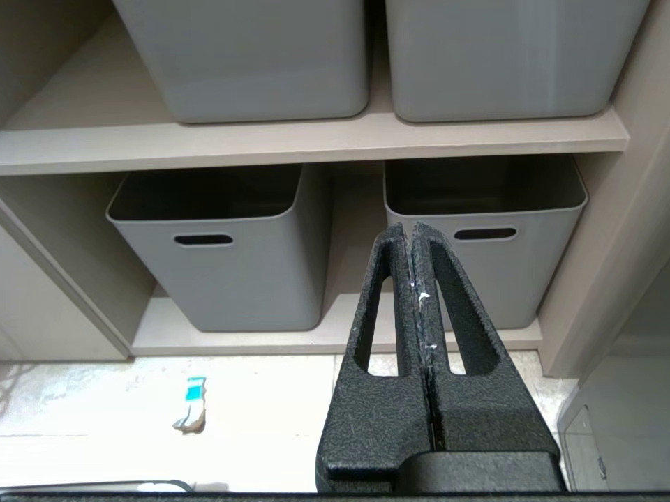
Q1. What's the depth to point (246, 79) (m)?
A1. 0.483 meters

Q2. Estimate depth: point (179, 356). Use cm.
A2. 85.3 centimeters

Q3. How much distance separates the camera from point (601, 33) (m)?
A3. 0.392 meters

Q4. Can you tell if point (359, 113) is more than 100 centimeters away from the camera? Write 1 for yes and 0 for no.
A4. 0

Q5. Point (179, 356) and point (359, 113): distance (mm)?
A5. 577 millimeters

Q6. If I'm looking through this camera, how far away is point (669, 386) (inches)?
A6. 15.2 inches

